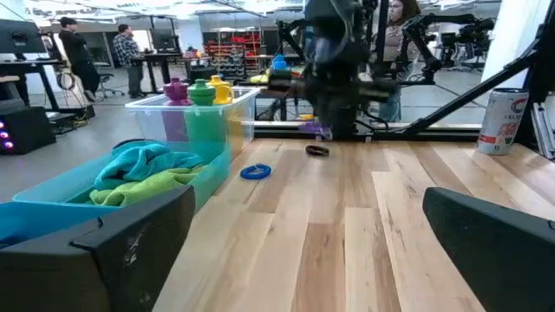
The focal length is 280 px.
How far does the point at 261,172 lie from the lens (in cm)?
58.4

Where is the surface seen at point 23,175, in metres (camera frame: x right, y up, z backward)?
(-1.983, -0.162, -2.149)

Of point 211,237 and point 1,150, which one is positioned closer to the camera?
point 211,237

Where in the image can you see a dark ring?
(316, 149)

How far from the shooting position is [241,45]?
3.884 m

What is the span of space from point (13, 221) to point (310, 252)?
15.35 inches

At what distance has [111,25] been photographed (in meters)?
4.136

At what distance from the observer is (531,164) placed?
0.599 meters

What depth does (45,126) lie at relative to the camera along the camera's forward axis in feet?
9.880

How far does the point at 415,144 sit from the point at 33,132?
3.668 m

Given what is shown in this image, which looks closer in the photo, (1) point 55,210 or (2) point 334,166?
(1) point 55,210

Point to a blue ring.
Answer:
(256, 172)

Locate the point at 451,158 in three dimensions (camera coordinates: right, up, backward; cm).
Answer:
(39.0, -0.8, -63.5)

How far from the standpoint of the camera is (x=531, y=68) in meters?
0.663

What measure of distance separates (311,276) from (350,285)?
4.4cm

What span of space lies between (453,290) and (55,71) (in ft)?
14.421

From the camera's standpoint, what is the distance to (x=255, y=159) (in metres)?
0.660

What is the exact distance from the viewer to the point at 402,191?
0.497 meters

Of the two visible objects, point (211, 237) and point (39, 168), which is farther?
point (39, 168)
